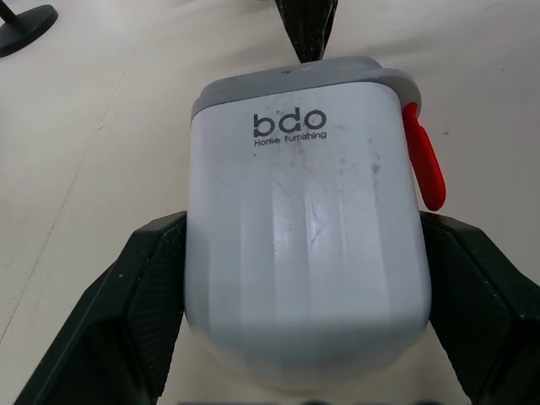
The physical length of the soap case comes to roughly 8.4 centimeters.
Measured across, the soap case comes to 5.8 centimeters.
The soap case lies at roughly 7.6 centimeters from the camera.
